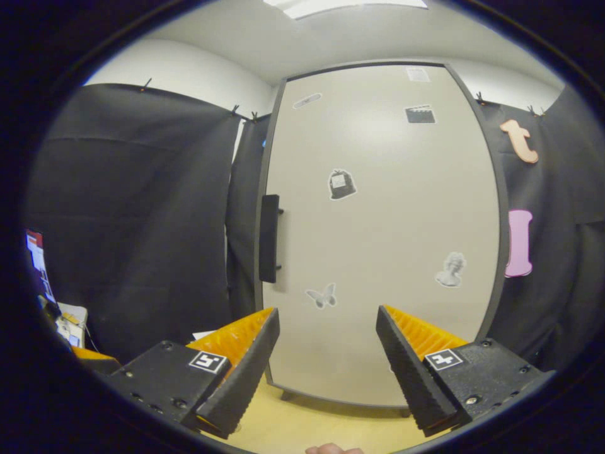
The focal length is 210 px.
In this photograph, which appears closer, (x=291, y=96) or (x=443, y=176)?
(x=443, y=176)

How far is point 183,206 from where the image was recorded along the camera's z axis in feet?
2.81

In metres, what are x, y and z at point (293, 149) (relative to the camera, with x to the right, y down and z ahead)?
(-0.020, -0.170, 0.363)

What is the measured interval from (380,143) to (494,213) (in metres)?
0.23

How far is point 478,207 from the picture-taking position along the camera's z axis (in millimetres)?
204

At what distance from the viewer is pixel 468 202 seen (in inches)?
8.38

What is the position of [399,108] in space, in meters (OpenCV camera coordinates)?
(0.172, -0.253, 0.281)

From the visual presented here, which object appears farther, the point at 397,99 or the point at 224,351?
the point at 397,99

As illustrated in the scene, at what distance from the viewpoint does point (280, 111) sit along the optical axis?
0.40 meters

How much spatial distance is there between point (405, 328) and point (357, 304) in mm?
189

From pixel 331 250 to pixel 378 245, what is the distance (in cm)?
7.4

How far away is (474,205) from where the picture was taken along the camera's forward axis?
20.8cm

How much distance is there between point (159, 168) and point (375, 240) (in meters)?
1.18

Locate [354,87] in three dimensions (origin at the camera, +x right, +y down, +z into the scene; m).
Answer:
(0.101, -0.345, 0.325)

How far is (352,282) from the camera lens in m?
0.29

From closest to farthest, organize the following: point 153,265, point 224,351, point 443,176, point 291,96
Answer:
point 224,351 → point 443,176 → point 291,96 → point 153,265

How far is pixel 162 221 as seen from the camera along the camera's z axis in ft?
2.72

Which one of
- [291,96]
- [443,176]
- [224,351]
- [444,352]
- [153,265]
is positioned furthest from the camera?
[153,265]

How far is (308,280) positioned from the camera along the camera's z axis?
0.32 m

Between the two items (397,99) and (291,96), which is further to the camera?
(291,96)

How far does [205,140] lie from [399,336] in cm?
124.3

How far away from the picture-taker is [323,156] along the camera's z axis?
330 mm

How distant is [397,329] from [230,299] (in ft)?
3.42
